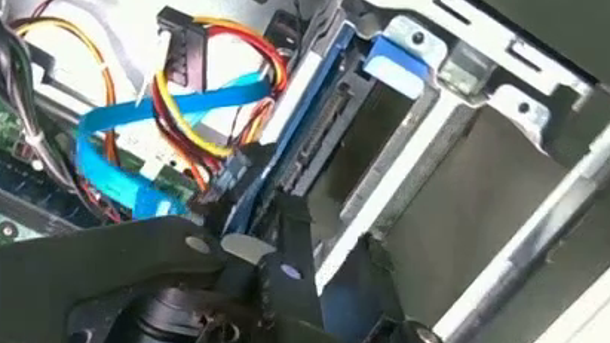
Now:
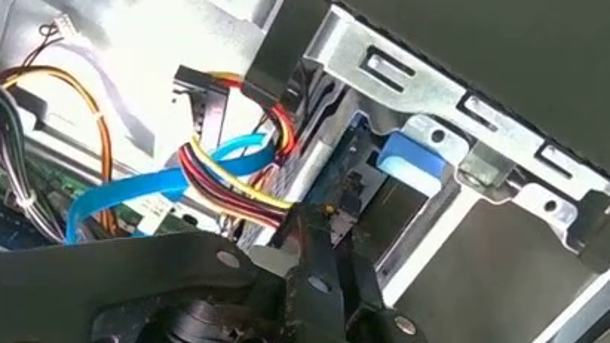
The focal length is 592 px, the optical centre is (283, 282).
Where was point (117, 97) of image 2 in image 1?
[122, 52]
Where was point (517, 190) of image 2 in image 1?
[492, 94]
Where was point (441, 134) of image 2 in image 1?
[421, 36]
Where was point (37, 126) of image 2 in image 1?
[45, 80]
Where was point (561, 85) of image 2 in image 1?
out of view
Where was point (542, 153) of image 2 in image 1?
[513, 48]
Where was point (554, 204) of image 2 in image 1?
[527, 106]
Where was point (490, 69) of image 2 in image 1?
out of view
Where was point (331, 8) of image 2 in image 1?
out of view
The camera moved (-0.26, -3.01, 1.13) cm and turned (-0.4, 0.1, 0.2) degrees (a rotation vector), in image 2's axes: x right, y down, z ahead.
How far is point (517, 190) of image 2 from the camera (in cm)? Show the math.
Same point in image 1: (492, 94)
Lens distortion: small
With the camera's turn undone = (492, 94) rotated by (0.4, -0.1, -0.2) degrees = (491, 89)
Disparity in y = 89 − 190 = -101 px
Pixels from centre = 89 − 282 = -193 px
Depth = (focal length × move down − pixels from centre × move ahead) ÷ disparity = (592 × (-3.01) − (-193) × 1.13) ÷ (-101) = (-1781.92 − (-218.09)) ÷ (-101) = -1563.83 ÷ (-101) = 15.5 cm
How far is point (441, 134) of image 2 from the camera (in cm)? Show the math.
Same point in image 1: (421, 36)
Lens distortion: small
With the camera's turn undone = (421, 36) rotated by (0.4, -0.1, -0.2) degrees = (419, 31)
Disparity in y = 31 − 134 = -103 px
Pixels from centre = 31 − 282 = -251 px
Depth = (focal length × move down − pixels from centre × move ahead) ÷ disparity = (592 × (-3.01) − (-251) × 1.13) ÷ (-103) = (-1781.92 − (-283.63)) ÷ (-103) = -1498.29 ÷ (-103) = 14.5 cm
